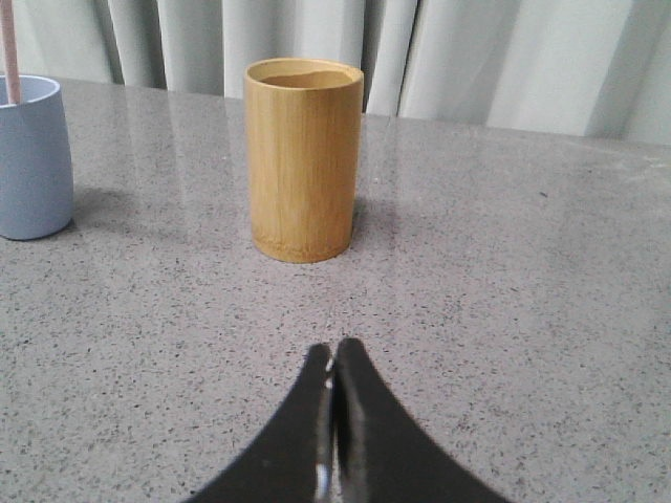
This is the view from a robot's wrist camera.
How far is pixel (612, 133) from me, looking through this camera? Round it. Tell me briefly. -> The depth is 66 cm.
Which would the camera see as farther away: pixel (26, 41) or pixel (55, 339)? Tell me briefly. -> The farther one is pixel (26, 41).
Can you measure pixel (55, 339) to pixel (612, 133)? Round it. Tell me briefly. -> Straight line: 65 cm.
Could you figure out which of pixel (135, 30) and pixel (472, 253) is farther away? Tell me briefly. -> Pixel (135, 30), by depth.
